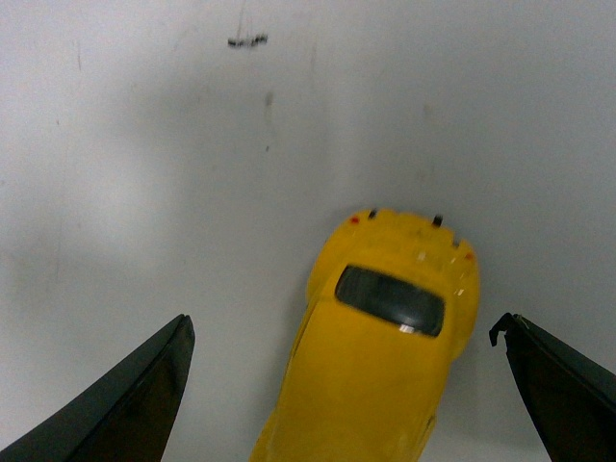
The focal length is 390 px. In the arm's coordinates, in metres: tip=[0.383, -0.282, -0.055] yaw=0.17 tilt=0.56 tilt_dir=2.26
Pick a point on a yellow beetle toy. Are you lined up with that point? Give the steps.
Yellow beetle toy: at (385, 366)
Where the gripper would land: (341, 317)
Gap right in the image ≈ 0.013 m
Gap up in the image ≈ -0.006 m
Image right, in the arm's axes = (cos(yaw), sin(yaw)) = (cos(0.17), sin(0.17)) = (0.986, 0.169)
Image up, in the arm's axes = (-sin(yaw), cos(yaw)) = (-0.169, 0.986)
Move = gap right × image right + gap up × image up = 0.013 × (0.986, 0.169) + (-0.006) × (-0.169, 0.986) = (0.014, -0.004) m
New position = tip + move = (0.383, -0.282) + (0.014, -0.004) = (0.397, -0.286) m
Distance to move = √(0.014² + (-0.004)²) = 0.015 m
Lined up (within 0.02 m)? 0.015 < 0.02, so yes
